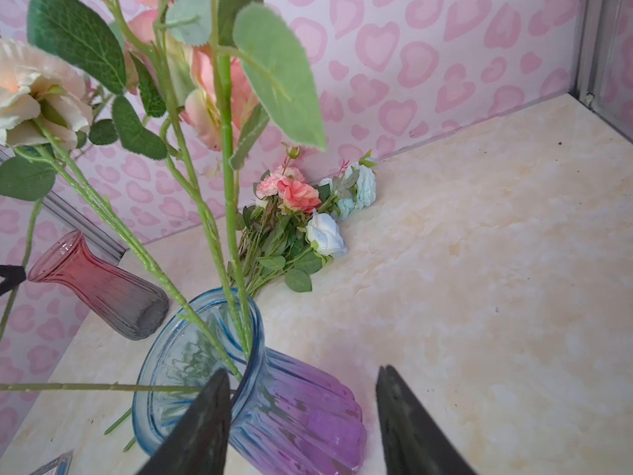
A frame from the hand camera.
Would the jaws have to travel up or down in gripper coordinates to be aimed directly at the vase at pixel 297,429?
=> down
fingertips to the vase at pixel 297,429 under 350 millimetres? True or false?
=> true
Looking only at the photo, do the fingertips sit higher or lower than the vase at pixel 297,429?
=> higher
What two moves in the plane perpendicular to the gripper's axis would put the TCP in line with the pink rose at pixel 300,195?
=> right 2 millimetres, down 100 millimetres
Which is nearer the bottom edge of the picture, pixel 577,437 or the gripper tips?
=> pixel 577,437
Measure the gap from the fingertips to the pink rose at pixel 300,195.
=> around 408 millimetres
